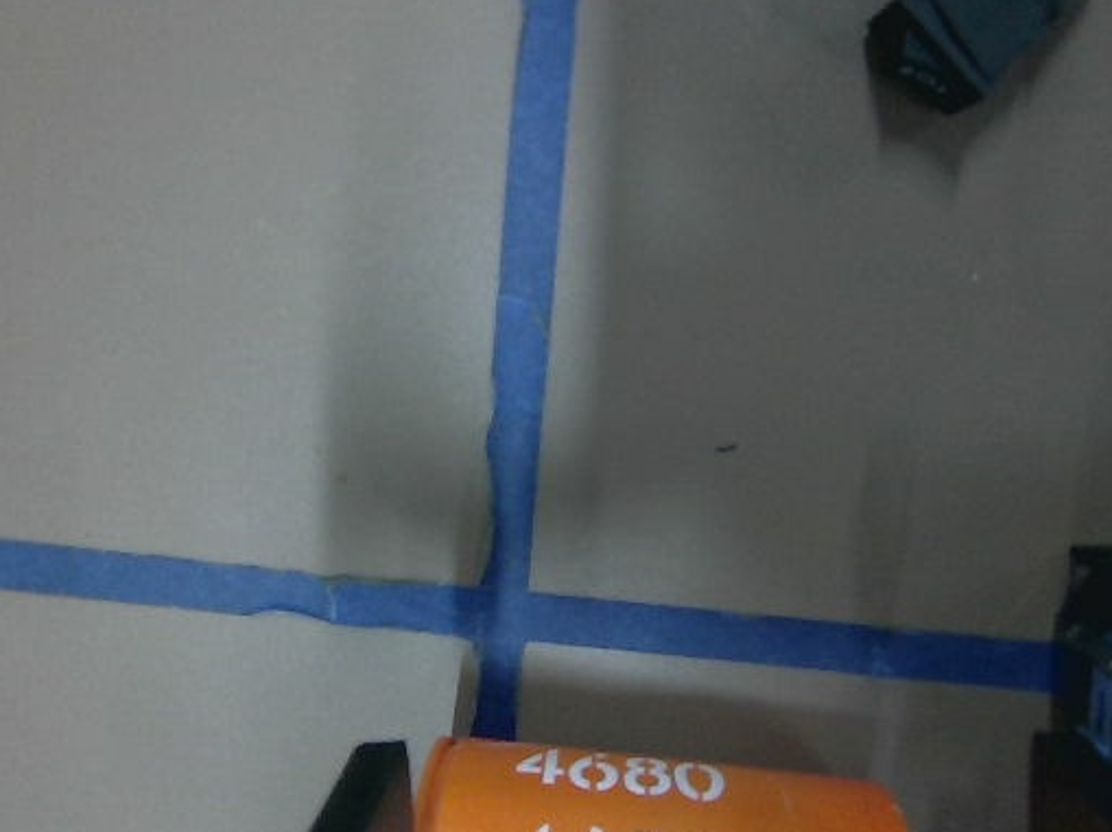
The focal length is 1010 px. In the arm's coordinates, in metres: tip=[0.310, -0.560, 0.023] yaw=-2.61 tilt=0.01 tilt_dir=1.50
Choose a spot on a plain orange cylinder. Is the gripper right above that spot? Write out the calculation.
Plain orange cylinder: at (551, 830)
Going straight down, the gripper lands at: (701, 680)
Offset right in the picture ≈ -0.025 m
Offset up in the picture ≈ -0.007 m
Picture right, in the arm's axes = (cos(yaw), sin(yaw)) = (cos(-2.61), sin(-2.61)) = (-0.862, -0.507)
Picture up, in the arm's axes = (-sin(yaw), cos(yaw)) = (0.507, -0.862)
Move = offset right × picture right + offset up × picture up = -0.025 × (-0.862, -0.507) + (-0.007) × (0.507, -0.862) = (0.018, 0.019) m
Target = tip + move = (0.310, -0.560) + (0.018, 0.019) = (0.328, -0.541) m
Distance to move = √(0.018² + 0.019²) = 0.026 m
Lined up (within 0.02 m)? 0.026 ≥ 0.02, so no
